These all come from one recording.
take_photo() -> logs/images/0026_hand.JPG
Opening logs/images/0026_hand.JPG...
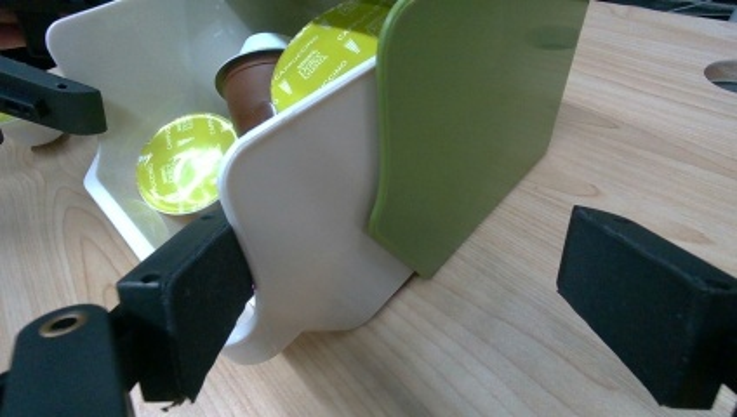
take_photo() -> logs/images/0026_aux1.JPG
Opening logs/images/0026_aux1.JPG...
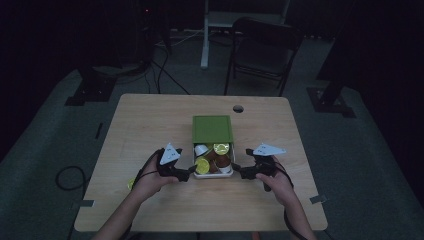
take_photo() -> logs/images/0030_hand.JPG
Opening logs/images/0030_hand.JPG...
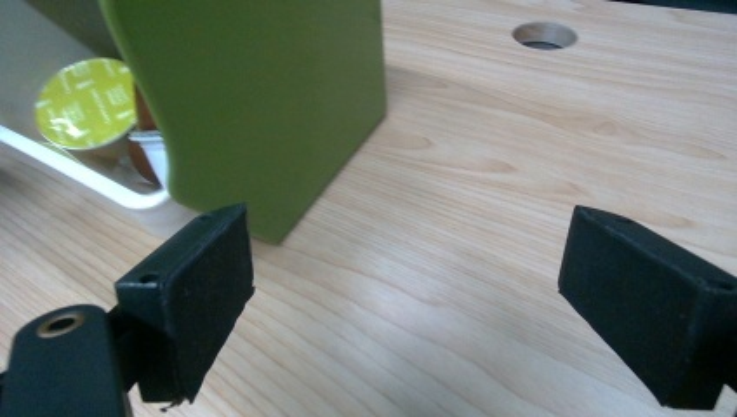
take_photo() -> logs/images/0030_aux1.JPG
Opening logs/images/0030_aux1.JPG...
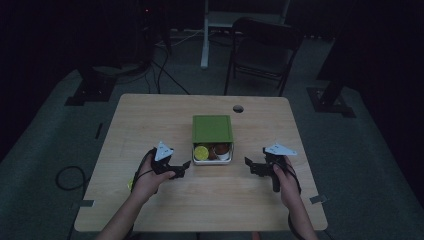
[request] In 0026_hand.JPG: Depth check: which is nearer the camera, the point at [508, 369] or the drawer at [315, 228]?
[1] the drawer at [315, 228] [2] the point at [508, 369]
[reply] 1
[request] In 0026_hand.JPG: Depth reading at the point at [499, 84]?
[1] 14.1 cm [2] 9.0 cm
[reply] 1
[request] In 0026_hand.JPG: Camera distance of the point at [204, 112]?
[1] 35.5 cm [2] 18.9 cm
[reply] 2
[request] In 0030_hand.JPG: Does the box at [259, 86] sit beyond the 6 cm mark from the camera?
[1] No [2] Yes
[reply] 2
